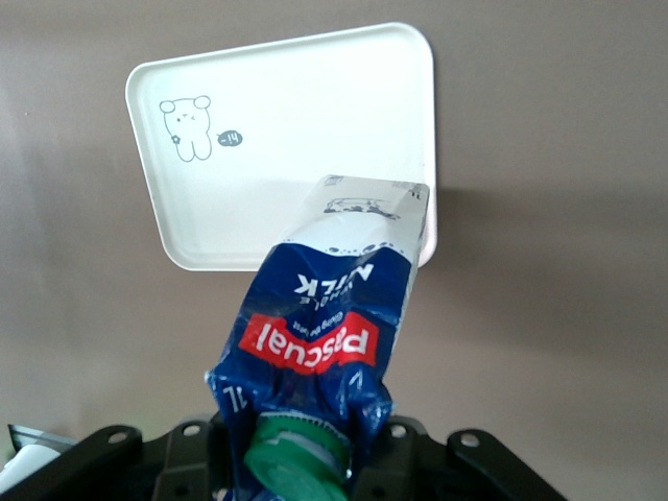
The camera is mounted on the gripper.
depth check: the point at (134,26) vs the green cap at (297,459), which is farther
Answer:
The point at (134,26).
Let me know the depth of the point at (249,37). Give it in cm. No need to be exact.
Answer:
37cm.
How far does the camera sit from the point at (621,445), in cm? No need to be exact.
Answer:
42cm.
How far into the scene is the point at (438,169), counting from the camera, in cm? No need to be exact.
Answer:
37cm.
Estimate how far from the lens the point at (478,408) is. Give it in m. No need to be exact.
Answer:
0.44m.
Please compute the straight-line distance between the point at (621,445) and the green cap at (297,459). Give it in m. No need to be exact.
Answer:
0.46m.
